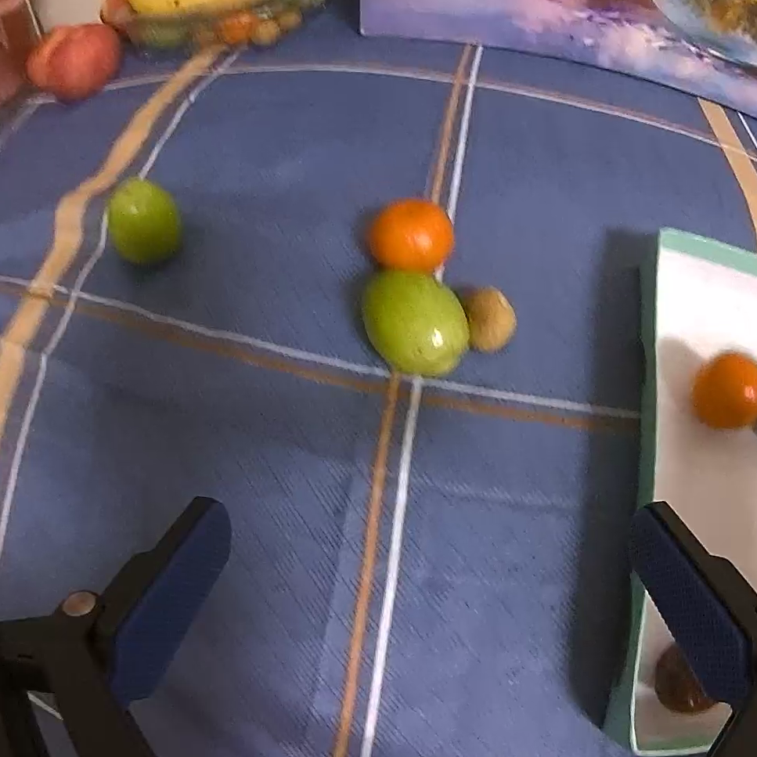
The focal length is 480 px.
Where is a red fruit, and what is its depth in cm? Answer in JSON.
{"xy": [74, 59], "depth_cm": 27.3}
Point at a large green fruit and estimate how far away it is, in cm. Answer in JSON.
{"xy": [415, 321], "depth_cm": 18.2}
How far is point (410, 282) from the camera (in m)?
0.190
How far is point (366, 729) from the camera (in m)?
0.141
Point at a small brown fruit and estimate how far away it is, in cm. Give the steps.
Pixel: (491, 317)
Edges: (483, 287), (497, 350)
Span in the image = √((497 - 483)² + (350 - 287)²) = 65 px
True span ≈ 2.8 cm
Depth = focal length · true span / span in the image = 480 · 2.8 / 65 = 20.7 cm
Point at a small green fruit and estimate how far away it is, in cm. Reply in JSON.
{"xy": [142, 219], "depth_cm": 19.6}
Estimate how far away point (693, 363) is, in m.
0.209
